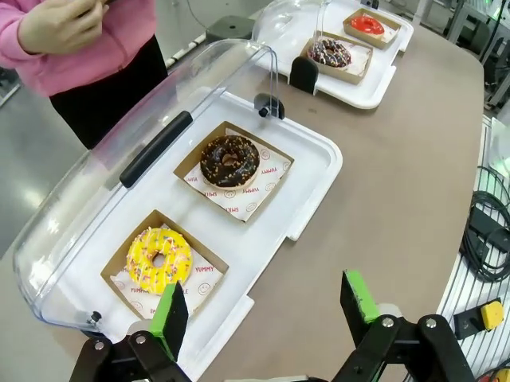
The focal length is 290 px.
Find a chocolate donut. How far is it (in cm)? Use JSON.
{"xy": [231, 158], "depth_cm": 44.6}
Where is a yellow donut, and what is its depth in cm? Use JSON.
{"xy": [154, 242], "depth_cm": 38.0}
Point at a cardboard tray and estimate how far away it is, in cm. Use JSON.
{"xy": [156, 219], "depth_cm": 40.5}
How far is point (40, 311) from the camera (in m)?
0.209
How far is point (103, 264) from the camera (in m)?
0.397
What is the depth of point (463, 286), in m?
0.503
